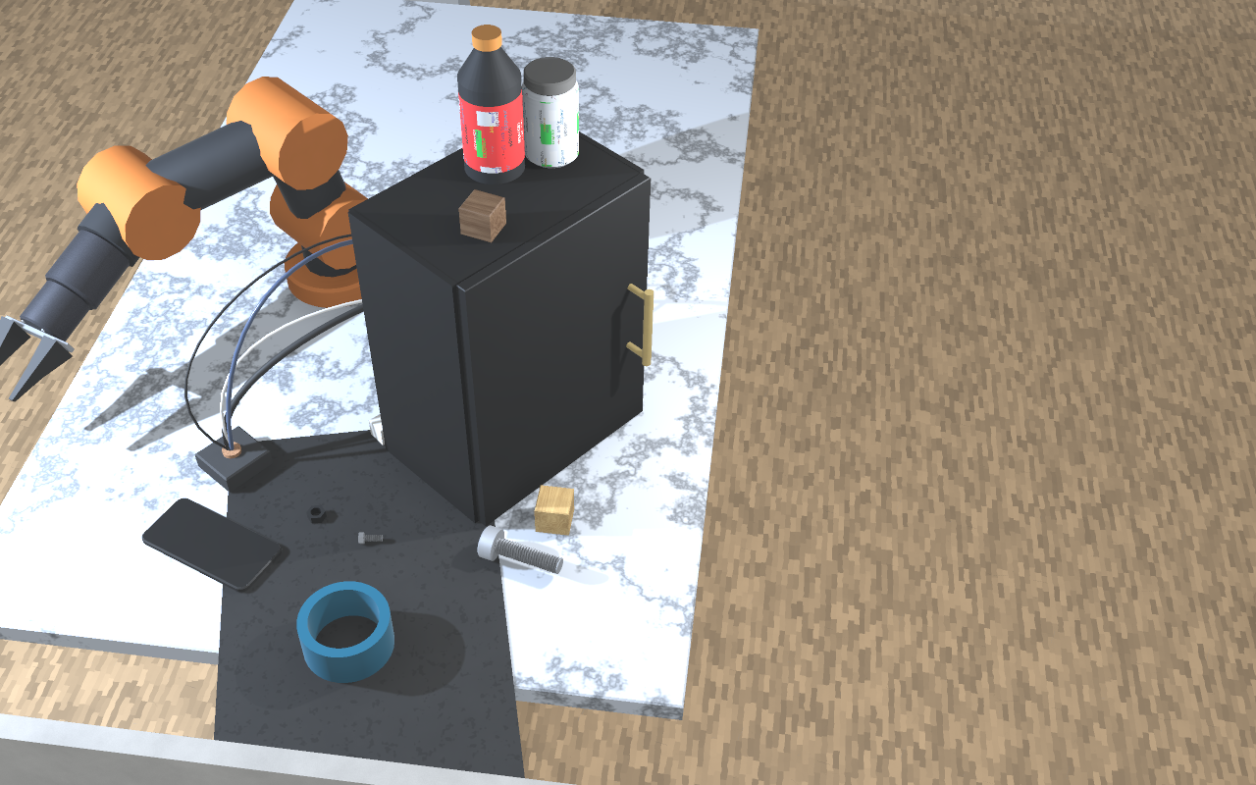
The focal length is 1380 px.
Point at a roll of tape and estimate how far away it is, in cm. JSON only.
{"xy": [337, 607], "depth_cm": 151.4}
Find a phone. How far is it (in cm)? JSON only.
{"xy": [212, 545], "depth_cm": 158.6}
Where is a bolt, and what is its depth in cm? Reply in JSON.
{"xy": [514, 550], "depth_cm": 156.5}
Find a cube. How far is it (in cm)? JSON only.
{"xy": [554, 510], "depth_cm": 159.1}
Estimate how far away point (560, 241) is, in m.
1.43
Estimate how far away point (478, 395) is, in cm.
146.8
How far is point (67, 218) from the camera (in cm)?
314.5
